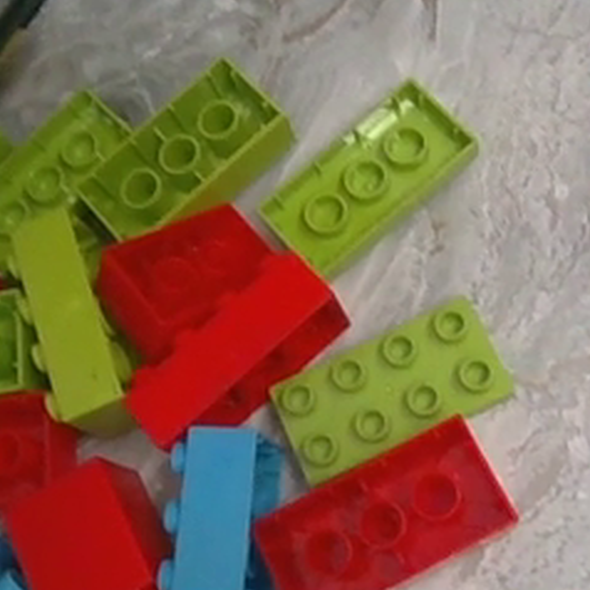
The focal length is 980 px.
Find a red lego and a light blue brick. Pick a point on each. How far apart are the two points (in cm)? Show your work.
Red lego: at (420, 501), depth ≈ 25.6 cm
Light blue brick: at (216, 581), depth ≈ 24.8 cm
Offset across the image ≈ 5.6 cm
Depth offset = 25.6 - 24.8 = 0.8 cm
Total distance = √(offset across the image² + depth offset²) = √(5.6² + 0.8²) = 5.7 cm
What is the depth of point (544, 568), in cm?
26.3
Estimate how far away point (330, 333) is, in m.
0.275
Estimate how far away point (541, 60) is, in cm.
30.9
